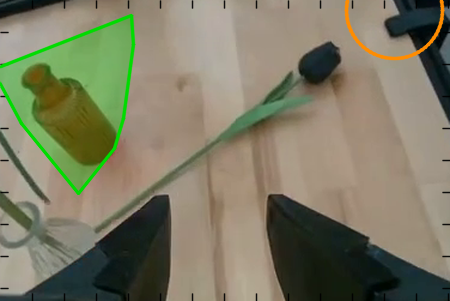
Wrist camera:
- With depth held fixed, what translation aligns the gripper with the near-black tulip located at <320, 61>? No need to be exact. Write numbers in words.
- Right by one hundred thirty-one millimetres, up by six millimetres.
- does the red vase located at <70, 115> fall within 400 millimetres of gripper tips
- Yes.
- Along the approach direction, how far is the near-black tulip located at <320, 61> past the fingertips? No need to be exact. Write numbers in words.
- Three hundred nine millimetres.
